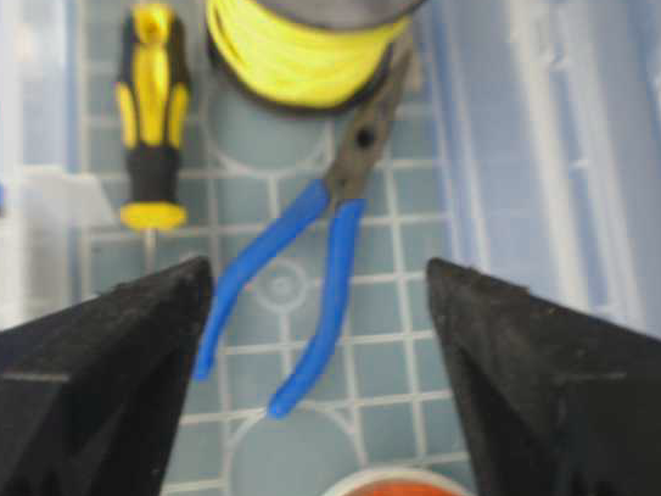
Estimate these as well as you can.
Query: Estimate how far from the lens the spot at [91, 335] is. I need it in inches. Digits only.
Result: 4
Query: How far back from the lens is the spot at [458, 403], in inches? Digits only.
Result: 5
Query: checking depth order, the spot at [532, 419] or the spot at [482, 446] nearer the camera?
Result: spot at [532, 419]
